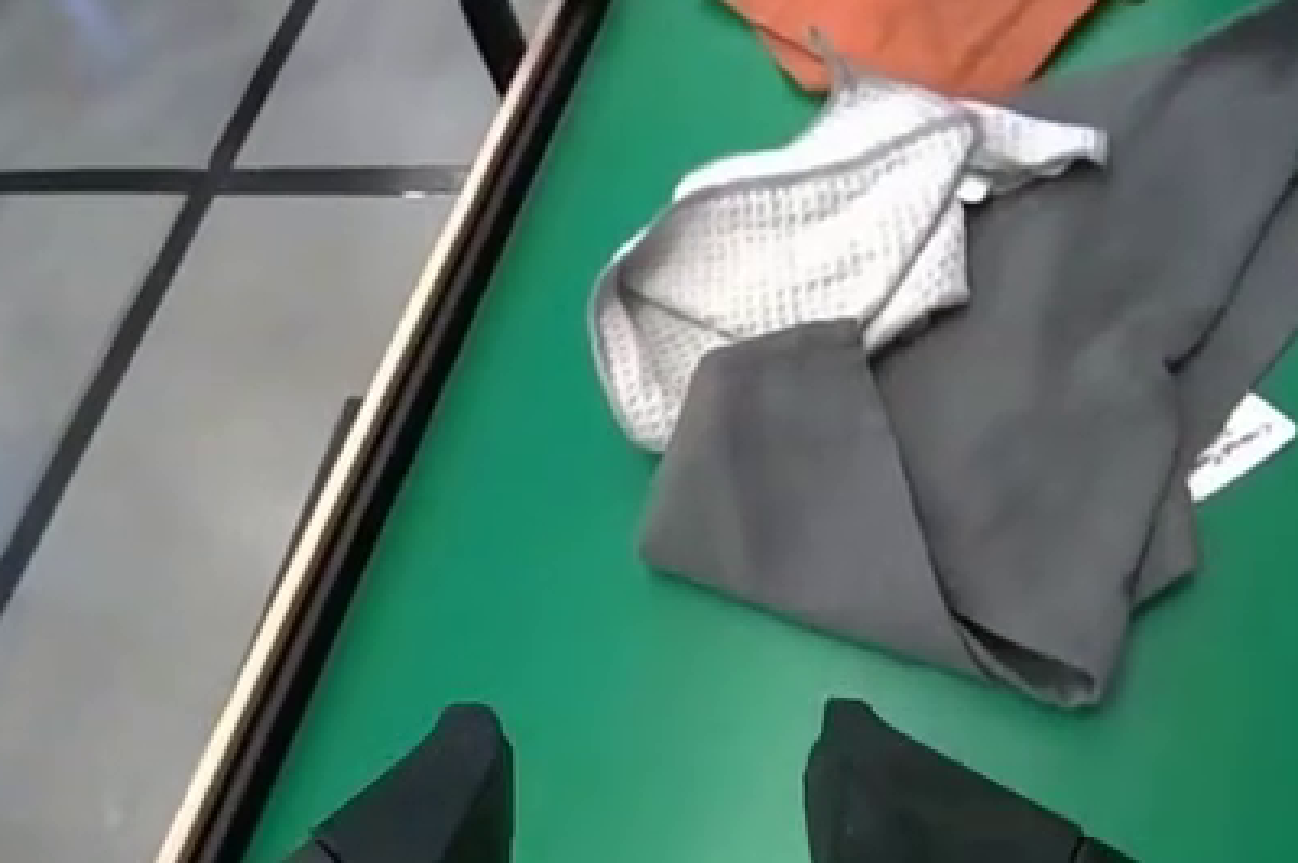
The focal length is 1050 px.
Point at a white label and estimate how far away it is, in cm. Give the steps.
Position in the image: (1257, 433)
Opposite edges: (1191, 497), (1276, 412)
Apparent size = √((1276 - 1191)² + (497 - 412)²) = 120 px
Actual size ≈ 4.9 cm
Distance from the camera = focal length · actual size / apparent size = 1050 · 4.9 / 120 = 42.9 cm
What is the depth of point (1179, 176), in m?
0.464
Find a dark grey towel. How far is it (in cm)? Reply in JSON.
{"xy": [926, 498], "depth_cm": 42.3}
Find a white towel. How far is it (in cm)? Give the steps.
Position in the image: (803, 235)
Opposite edges: (604, 380), (1016, 115)
Apparent size = √((1016 - 604)² + (380 - 115)²) = 490 px
Actual size ≈ 21.7 cm
Distance from the camera = focal length · actual size / apparent size = 1050 · 21.7 / 490 = 46.5 cm
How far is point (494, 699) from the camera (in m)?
0.473
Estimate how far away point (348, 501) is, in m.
0.536
